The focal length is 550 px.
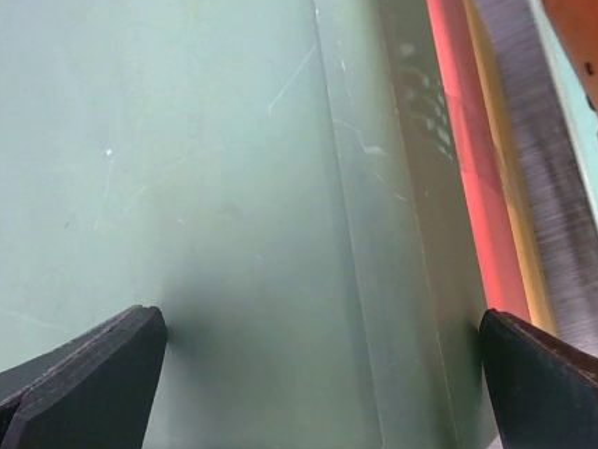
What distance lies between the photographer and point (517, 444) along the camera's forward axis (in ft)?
0.381

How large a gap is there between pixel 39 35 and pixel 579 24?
0.242 meters

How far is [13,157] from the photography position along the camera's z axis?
0.646 feet

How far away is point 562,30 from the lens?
296 millimetres

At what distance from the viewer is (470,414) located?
11.6 cm

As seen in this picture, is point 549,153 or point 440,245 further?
point 549,153

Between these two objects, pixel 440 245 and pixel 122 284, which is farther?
pixel 122 284

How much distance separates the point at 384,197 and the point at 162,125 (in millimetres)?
77

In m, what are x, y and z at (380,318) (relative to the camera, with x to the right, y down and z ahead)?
(0.017, 0.020, 0.113)

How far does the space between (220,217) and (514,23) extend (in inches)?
10.46

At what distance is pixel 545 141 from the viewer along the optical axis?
0.311 metres

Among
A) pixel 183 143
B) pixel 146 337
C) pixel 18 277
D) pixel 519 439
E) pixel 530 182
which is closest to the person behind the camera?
pixel 519 439

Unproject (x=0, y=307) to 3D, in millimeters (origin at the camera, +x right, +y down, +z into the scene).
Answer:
(-101, 28, 190)

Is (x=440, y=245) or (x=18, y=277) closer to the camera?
(x=440, y=245)

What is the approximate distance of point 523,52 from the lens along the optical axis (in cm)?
32.5

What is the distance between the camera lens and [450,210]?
137 millimetres

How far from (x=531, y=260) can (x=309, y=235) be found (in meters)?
0.183

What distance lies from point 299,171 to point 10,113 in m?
0.123

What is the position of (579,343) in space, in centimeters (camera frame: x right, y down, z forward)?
(15.4, 6.5, 28.7)

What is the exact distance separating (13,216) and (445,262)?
0.487 feet

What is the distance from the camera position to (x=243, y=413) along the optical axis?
0.441ft

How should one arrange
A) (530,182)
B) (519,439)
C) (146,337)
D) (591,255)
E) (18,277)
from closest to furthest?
(519,439), (146,337), (18,277), (591,255), (530,182)

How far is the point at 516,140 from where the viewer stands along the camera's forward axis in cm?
32.0
